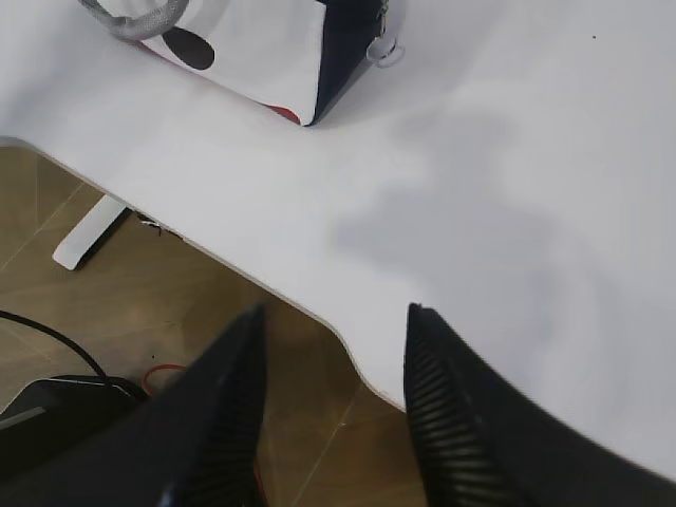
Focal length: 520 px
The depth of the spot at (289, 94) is 44.1 centimetres.
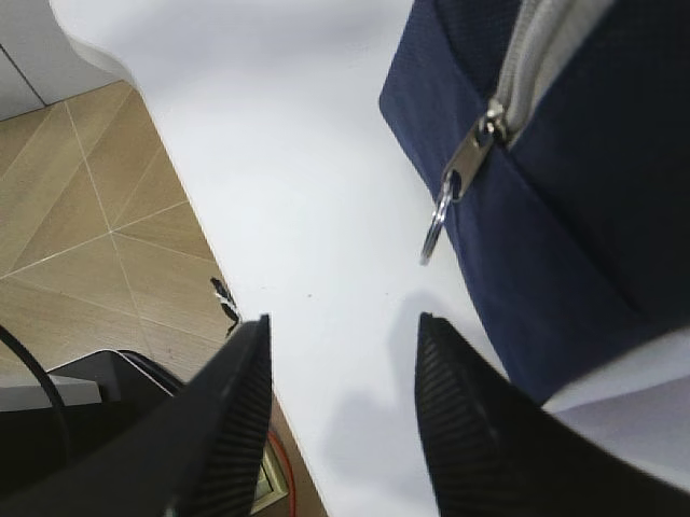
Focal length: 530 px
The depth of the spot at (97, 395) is 78.4 centimetres.
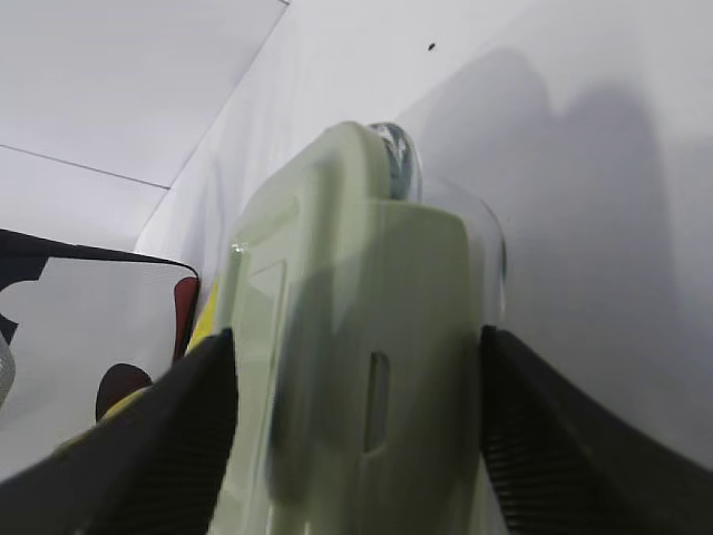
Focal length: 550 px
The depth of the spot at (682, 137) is 12.0 centimetres.
